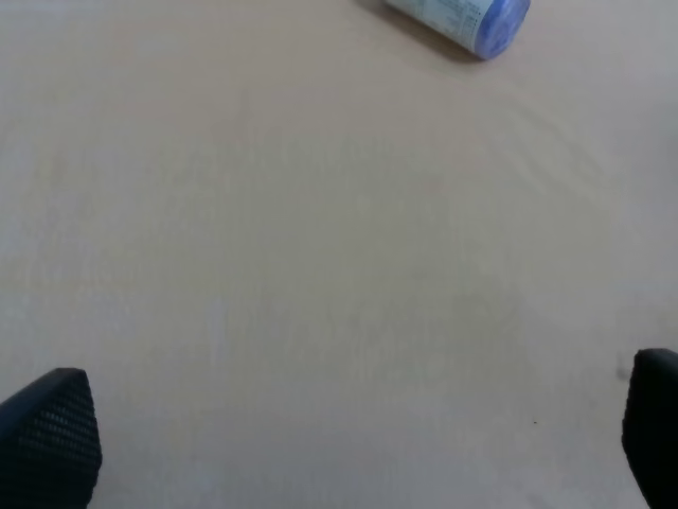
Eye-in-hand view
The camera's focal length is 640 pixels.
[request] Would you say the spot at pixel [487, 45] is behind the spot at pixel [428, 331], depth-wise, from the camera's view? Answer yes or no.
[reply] yes
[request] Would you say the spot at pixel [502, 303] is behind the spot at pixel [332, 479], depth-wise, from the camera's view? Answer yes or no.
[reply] yes
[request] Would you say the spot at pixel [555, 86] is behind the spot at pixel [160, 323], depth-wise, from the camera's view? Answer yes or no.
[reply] yes
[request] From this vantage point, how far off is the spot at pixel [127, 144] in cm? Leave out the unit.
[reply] 46.0
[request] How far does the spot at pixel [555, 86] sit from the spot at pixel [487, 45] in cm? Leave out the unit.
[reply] 6.5
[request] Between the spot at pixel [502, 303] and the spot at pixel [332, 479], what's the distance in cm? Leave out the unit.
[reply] 15.1
